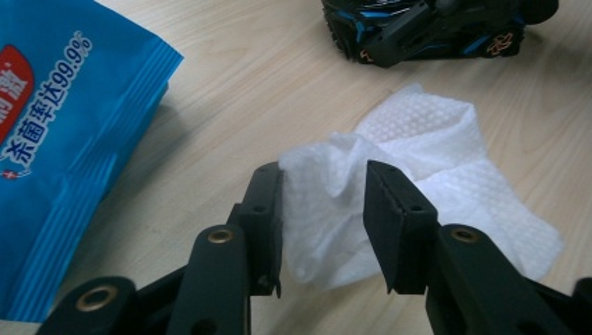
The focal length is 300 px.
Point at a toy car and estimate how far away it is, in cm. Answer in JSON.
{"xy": [387, 31], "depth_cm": 17.8}
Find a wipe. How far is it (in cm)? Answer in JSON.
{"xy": [87, 66], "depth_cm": 10.7}
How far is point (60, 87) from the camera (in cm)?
10.1
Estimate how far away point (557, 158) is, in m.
0.168
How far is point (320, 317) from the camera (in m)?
0.115
